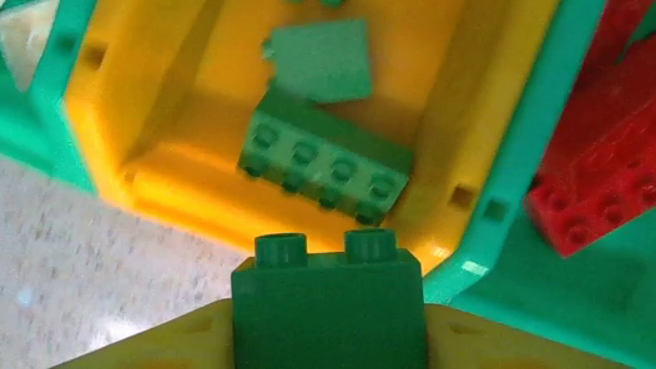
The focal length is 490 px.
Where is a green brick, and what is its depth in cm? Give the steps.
Position in the image: (319, 60)
Edge pixels: (275, 68), (368, 58)
Size in pixels = sqrt((368 - 275)**2 + (68 - 58)**2) = 94 px
Actual size ~ 3.7 cm
Depth = focal length * actual size / size in pixels = 490 * 3.7 / 94 = 19.3 cm
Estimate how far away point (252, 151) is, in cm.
18.8
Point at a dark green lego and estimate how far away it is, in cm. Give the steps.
Position in the image: (326, 160)
Edge pixels: (250, 124), (398, 195)
Size in pixels = sqrt((398 - 250)**2 + (195 - 124)**2) = 164 px
Actual size ~ 6.2 cm
Depth = focal length * actual size / size in pixels = 490 * 6.2 / 164 = 18.5 cm
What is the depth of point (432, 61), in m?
0.21
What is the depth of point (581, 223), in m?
0.20
